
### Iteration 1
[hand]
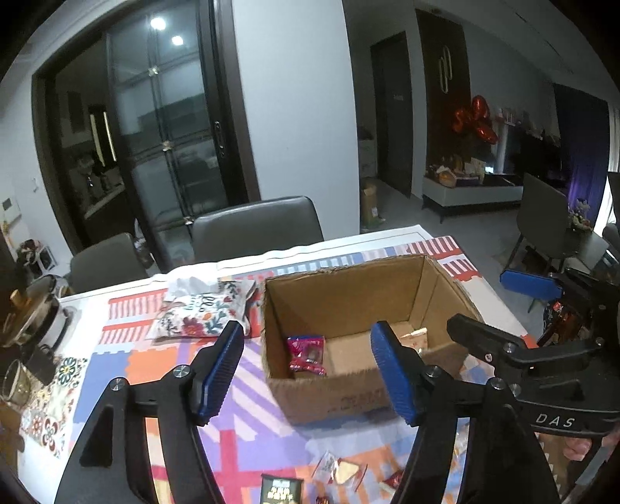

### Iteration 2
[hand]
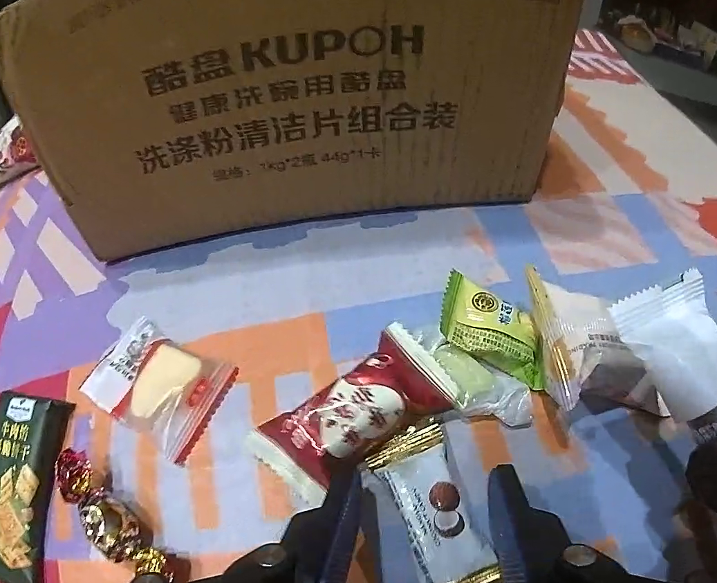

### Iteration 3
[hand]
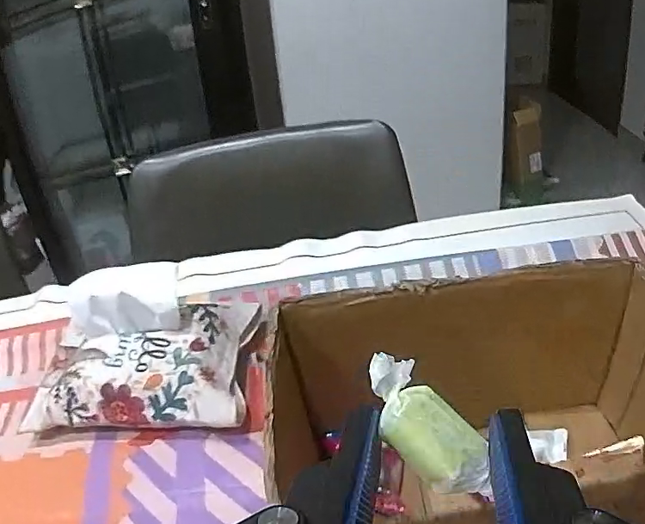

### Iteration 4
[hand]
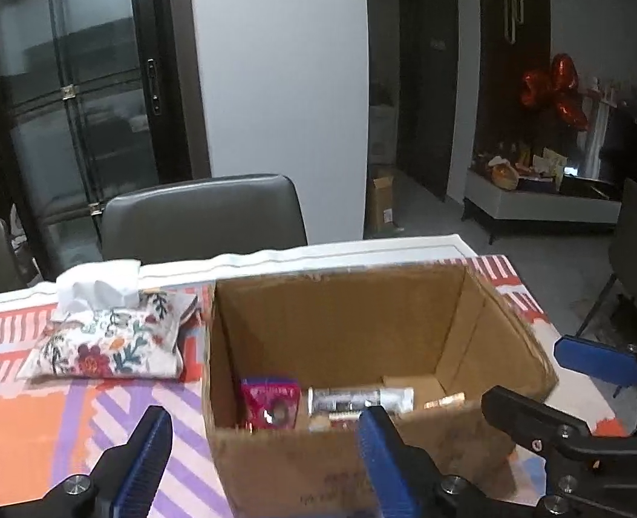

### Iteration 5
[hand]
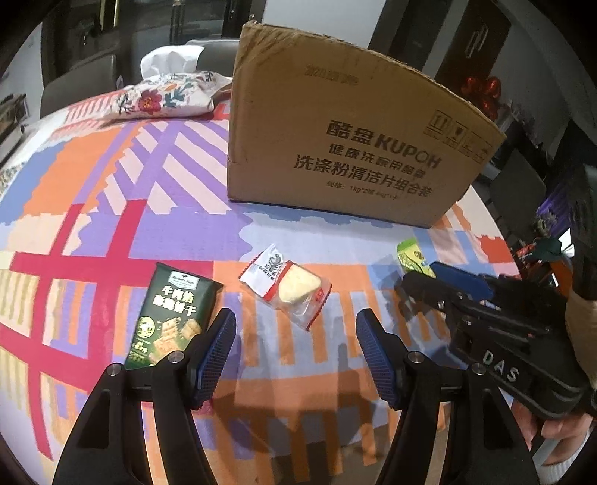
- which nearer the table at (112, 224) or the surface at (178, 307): The surface at (178, 307).
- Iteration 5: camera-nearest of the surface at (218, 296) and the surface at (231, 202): The surface at (218, 296).
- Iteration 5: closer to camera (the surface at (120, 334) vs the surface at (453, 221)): The surface at (120, 334).
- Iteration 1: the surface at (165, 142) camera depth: 43 in.
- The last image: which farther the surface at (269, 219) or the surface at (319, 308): The surface at (269, 219).
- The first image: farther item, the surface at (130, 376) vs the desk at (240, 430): The surface at (130, 376).
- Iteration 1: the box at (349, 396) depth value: 9 in.
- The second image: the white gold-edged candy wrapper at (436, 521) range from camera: 4 in.
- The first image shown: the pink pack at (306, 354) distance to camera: 13 in.
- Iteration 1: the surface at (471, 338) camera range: 4 in.
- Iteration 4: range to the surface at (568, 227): 98 in.
